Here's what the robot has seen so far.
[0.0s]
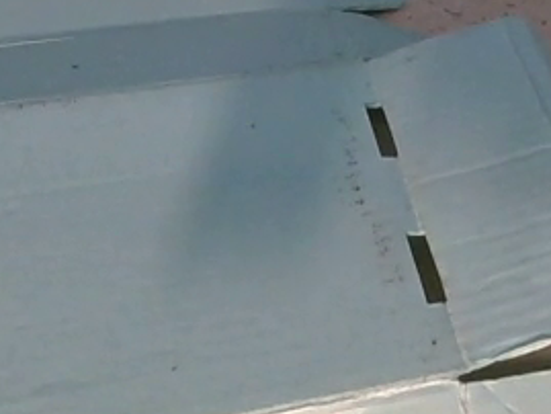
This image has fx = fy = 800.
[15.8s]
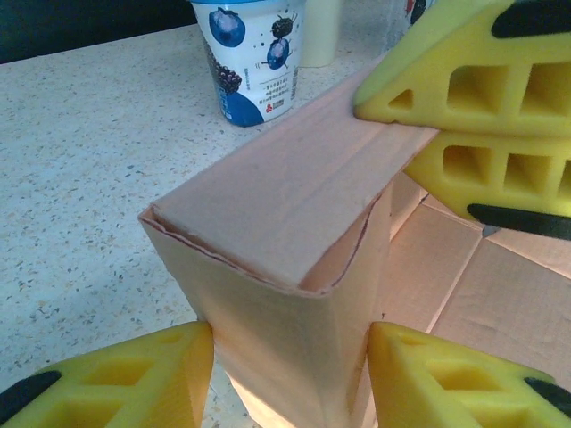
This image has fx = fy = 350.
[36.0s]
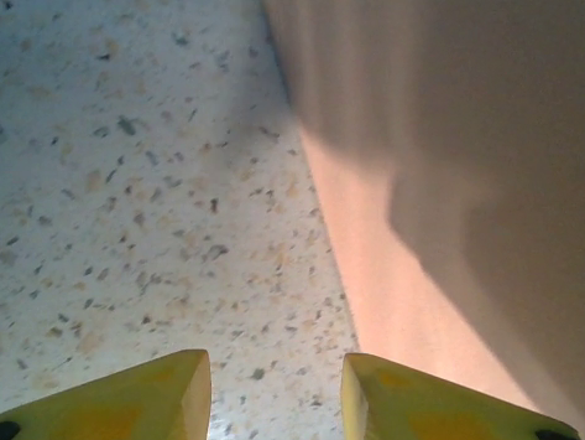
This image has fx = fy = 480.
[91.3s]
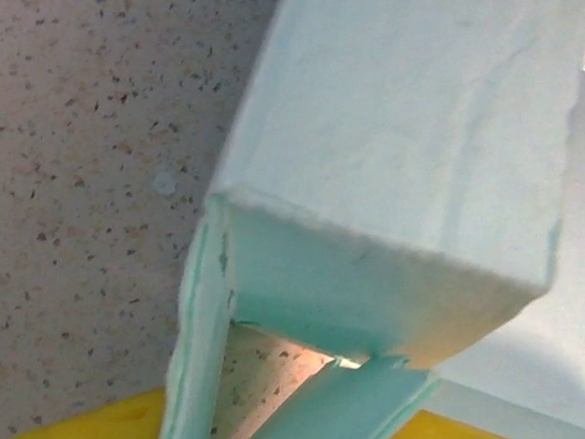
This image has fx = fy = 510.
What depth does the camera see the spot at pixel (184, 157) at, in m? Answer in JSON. {"answer_m": 0.163}
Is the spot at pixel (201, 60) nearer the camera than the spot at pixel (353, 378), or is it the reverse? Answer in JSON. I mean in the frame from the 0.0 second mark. {"answer": "spot at pixel (353, 378)"}
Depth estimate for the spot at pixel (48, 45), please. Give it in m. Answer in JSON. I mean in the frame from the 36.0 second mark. {"answer_m": 0.099}
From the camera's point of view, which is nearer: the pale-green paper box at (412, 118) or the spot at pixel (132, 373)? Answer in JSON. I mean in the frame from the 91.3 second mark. {"answer": "pale-green paper box at (412, 118)"}
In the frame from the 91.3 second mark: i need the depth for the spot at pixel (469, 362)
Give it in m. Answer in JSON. {"answer_m": 0.161}
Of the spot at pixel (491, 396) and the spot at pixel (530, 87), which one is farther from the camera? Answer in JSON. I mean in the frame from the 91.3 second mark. {"answer": "spot at pixel (491, 396)"}
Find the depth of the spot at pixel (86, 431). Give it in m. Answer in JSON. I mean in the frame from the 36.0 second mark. {"answer_m": 0.070}
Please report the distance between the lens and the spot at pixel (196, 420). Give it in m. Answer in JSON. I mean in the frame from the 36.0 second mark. {"answer_m": 0.081}
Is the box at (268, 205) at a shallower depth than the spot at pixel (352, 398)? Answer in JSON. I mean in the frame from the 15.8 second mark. {"answer": true}
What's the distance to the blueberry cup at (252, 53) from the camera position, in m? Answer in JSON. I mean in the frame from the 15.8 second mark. {"answer_m": 0.227}
